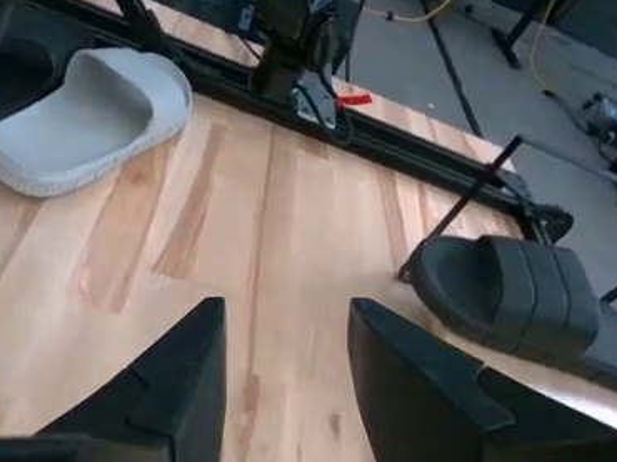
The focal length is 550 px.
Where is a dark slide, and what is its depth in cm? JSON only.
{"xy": [502, 286], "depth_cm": 42.3}
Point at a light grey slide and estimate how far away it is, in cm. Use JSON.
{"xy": [115, 110], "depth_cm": 50.1}
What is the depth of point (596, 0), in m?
4.240
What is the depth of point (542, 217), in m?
0.693
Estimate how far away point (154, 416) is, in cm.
6.3
